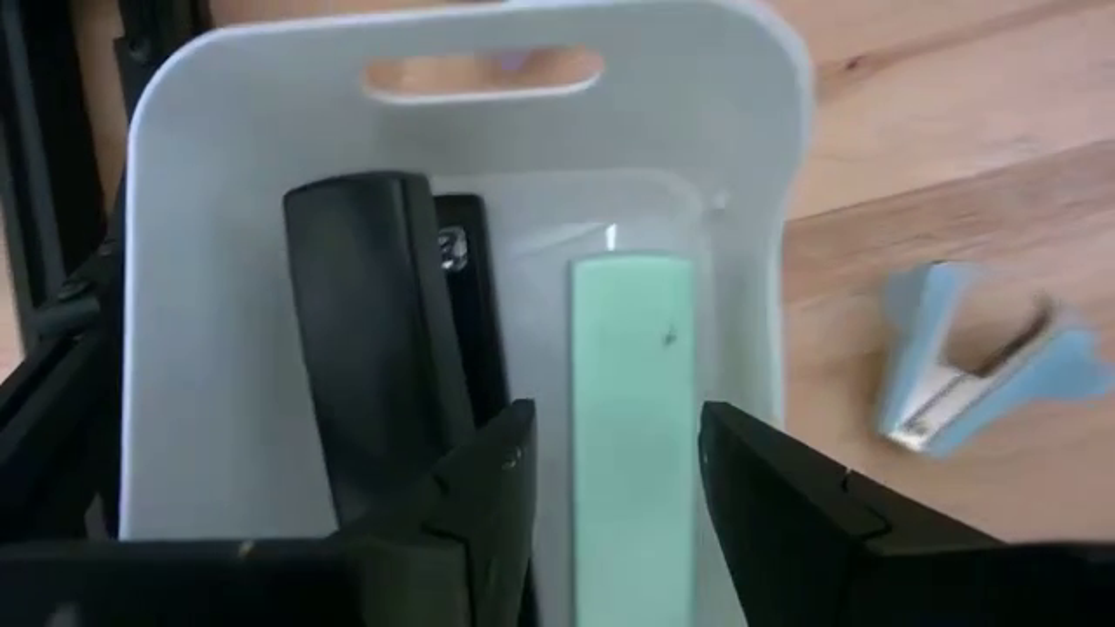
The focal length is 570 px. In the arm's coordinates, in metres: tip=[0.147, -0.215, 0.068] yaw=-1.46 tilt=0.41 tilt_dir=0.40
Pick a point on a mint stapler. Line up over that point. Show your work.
Mint stapler: pixel (631, 410)
Where the gripper would land: (618, 403)
Error right in the picture ≈ 0.003 m
Error up in the picture ≈ -0.001 m
Picture right, in the arm's axes = (cos(yaw), sin(yaw)) = (cos(-1.46), sin(-1.46)) = (0.111, -0.994)
Picture up, in the arm's axes = (-sin(yaw), cos(yaw)) = (0.994, 0.111)
Move = error right · picture right + error up · picture up = 0.003 · (0.111, -0.994) + (-0.001) · (0.994, 0.111) = (-0.001, -0.003) m
New position = tip + move = (0.147, -0.215) + (-0.001, -0.003) = (0.146, -0.218) m
Distance to move = √((-0.001)² + (-0.003)²) = 0.003 m
Lined up already (within 0.02 m)? 0.003 < 0.02, so yes
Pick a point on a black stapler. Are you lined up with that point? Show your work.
Black stapler: pixel (371, 331)
Where the gripper would land: (618, 403)
Error right in the picture ≈ -0.058 m
Error up in the picture ≈ 0.018 m
Picture right, in the arm's axes = (cos(yaw), sin(yaw)) = (cos(-1.46), sin(-1.46)) = (0.111, -0.994)
Picture up, in the arm's axes = (-sin(yaw), cos(yaw)) = (0.994, 0.111)
Move = error right · picture right + error up · picture up = -0.058 · (0.111, -0.994) + 0.018 · (0.994, 0.111) = (0.011, 0.060) m
New position = tip + move = (0.147, -0.215) + (0.011, 0.060) = (0.158, -0.155) m
Distance to move = √(0.011² + 0.060²) = 0.061 m
Lined up (within 0.02 m)? 0.061 ≥ 0.02, so no
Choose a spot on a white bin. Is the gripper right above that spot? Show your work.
White bin: pixel (211, 349)
Where the gripper would land: (618, 403)
Error right in the picture ≈ -0.096 m
Error up in the picture ≈ 0.014 m
Picture right, in the arm's axes = (cos(yaw), sin(yaw)) = (cos(-1.46), sin(-1.46)) = (0.111, -0.994)
Picture up, in the arm's axes = (-sin(yaw), cos(yaw)) = (0.994, 0.111)
Move = error right · picture right + error up · picture up = -0.096 · (0.111, -0.994) + 0.014 · (0.994, 0.111) = (0.003, 0.097) m
New position = tip + move = (0.147, -0.215) + (0.003, 0.097) = (0.150, -0.118) m
Distance to move = √(0.003² + 0.097²) = 0.097 m
Lined up (within 0.02 m)? 0.097 ≥ 0.02, so no
